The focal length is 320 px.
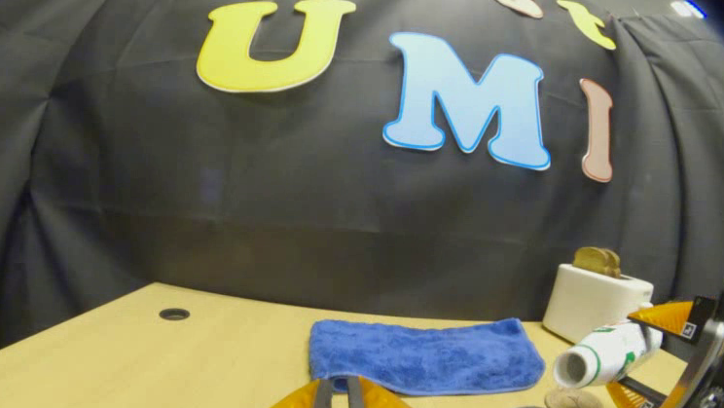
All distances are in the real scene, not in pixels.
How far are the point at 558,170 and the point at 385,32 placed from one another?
55.4 centimetres

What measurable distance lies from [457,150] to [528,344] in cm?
46.1

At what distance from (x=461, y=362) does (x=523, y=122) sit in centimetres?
60.3

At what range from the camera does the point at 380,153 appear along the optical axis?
0.649 meters

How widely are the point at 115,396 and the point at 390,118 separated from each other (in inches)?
28.09

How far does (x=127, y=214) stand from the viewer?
58.0 cm

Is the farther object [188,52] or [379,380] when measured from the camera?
[188,52]

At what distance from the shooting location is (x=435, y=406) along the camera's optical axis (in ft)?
1.028

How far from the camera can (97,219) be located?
0.558 m

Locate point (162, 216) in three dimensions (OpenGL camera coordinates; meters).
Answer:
(-0.445, -0.018, -0.603)

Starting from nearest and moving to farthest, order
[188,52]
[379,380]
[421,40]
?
1. [379,380]
2. [188,52]
3. [421,40]

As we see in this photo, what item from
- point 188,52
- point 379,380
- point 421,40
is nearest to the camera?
point 379,380

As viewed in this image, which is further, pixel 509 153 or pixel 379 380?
pixel 509 153

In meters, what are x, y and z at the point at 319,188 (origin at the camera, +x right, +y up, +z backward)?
(-0.086, 0.037, -0.644)

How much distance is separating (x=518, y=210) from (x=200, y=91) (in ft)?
2.506

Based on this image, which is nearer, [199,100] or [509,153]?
[199,100]

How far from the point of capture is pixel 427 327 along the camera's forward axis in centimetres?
61.1

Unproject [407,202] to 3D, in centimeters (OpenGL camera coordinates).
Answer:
(9.4, 0.6, -65.2)

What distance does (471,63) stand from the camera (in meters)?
0.657

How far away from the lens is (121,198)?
0.571 m

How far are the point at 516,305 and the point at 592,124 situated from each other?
0.602 meters

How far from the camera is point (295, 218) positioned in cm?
64.2

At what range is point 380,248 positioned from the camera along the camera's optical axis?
652mm
